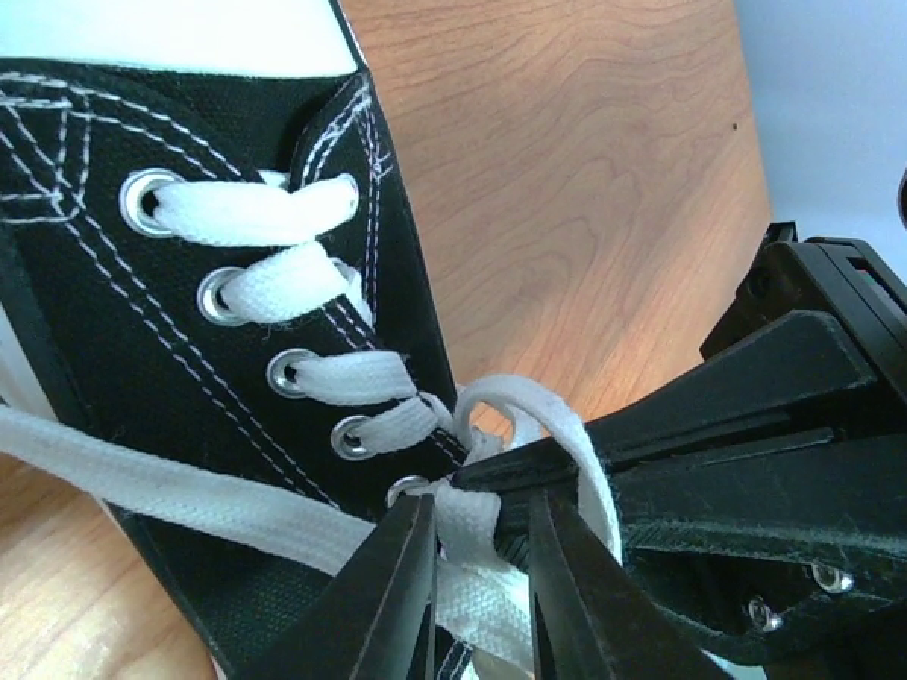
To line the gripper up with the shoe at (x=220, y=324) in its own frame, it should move 4.1 cm to the left and 3.2 cm up.
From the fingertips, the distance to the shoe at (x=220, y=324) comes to 5.3 cm.
